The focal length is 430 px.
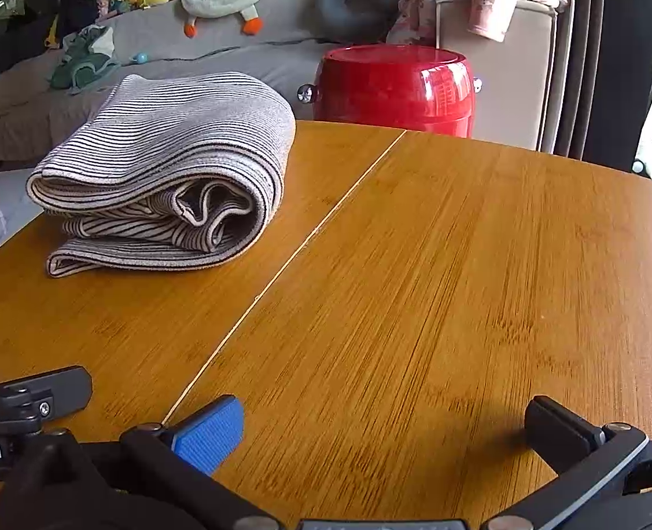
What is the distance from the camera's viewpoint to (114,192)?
223 mm

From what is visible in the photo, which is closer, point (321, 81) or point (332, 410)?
point (332, 410)

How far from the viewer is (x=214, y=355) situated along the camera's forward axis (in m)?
0.18

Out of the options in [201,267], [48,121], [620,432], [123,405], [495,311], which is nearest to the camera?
[620,432]

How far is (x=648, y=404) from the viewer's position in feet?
0.44

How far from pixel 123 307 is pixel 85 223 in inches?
2.92

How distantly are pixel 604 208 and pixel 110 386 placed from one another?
12.75 inches

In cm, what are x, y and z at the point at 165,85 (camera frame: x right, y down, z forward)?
(-13.1, -14.4, 30.8)

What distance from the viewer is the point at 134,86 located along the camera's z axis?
0.31 metres

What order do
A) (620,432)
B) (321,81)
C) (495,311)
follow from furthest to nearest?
(321,81) > (495,311) > (620,432)

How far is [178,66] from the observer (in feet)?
4.45

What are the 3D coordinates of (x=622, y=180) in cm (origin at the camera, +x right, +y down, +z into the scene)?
(24.7, -7.8, 29.8)

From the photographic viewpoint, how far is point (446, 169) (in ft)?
1.04

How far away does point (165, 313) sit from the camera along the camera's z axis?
0.692ft

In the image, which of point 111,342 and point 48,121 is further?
point 48,121

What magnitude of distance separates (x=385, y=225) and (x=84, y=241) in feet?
0.64

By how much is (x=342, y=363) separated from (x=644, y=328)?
5.91 inches

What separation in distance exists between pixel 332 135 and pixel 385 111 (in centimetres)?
22.5

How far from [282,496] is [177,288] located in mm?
133

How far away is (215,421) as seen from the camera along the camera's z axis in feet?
0.39

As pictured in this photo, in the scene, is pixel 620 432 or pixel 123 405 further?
pixel 123 405

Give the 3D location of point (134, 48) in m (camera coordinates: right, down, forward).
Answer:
(-0.949, -1.046, 1.748)

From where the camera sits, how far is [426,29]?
2.690ft
